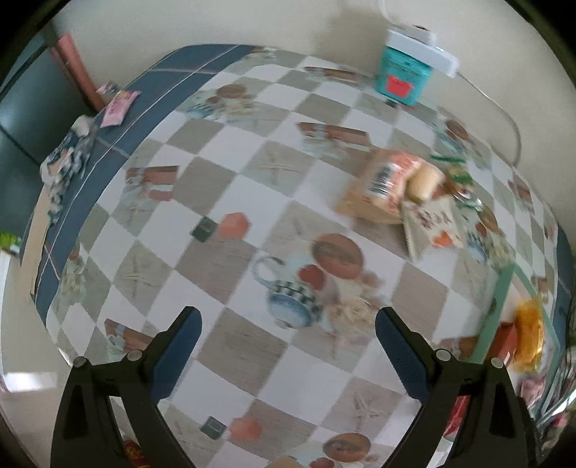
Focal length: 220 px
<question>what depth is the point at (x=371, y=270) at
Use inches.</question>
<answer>7.9</answer>
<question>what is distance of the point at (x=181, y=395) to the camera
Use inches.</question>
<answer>6.4</answer>
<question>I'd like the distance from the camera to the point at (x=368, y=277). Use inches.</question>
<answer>7.8</answer>
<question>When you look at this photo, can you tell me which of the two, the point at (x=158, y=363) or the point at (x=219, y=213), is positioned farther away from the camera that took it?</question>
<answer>point at (x=219, y=213)</answer>
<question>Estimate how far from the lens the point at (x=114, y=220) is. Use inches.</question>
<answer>8.5</answer>
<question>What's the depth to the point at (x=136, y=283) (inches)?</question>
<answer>7.7</answer>
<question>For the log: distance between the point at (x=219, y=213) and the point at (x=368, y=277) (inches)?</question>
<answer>6.3</answer>
